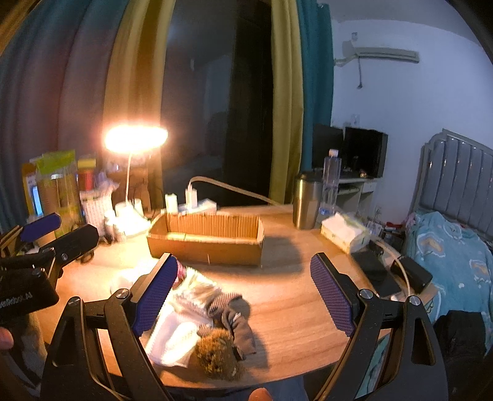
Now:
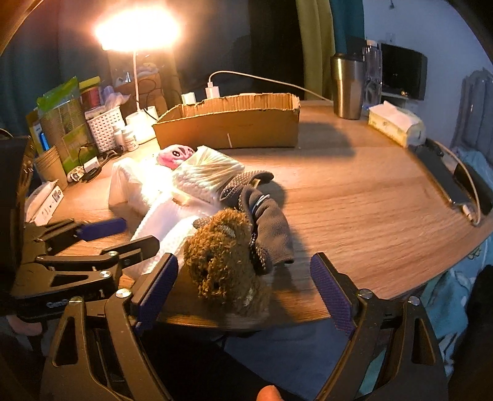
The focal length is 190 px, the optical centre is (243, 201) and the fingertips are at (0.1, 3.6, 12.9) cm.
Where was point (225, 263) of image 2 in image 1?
[221, 356]
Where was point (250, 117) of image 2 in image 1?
[226, 246]
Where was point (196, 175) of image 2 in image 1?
[191, 297]
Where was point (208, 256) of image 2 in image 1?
[211, 353]
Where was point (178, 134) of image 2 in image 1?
[167, 246]
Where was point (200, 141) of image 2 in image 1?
[185, 254]
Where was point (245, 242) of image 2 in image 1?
[231, 346]
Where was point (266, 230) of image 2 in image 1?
[240, 336]
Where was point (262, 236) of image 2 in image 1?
[237, 339]
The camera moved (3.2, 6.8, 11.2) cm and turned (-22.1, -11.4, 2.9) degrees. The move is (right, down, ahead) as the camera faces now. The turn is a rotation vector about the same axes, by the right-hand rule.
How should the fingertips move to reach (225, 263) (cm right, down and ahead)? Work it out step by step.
Match in image 1: (221, 356)
Lens distortion: too large to triangulate
Estimated depth ≈ 11.2 cm
Right of the camera ≈ -1.1 cm
Down from the camera ≈ 3.8 cm
Offset = (right, down, depth) - fingertips = (-1.1, 3.8, 11.2) - (0.1, 3.6, 12.9) = (-1.2, 0.2, -1.7) cm
Between the fingers? yes
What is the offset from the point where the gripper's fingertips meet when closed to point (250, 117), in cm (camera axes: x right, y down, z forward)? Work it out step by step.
Match in image 1: (226, 246)
Lens distortion: too large to triangulate
Estimated depth ≈ 26.4 cm
Right of the camera ≈ 1.0 cm
Down from the camera ≈ -12.5 cm
Offset = (right, down, depth) - fingertips = (1.0, -12.5, 26.4) - (0.1, 3.6, 12.9) = (0.9, -16.1, 13.5) cm
Between the fingers? no
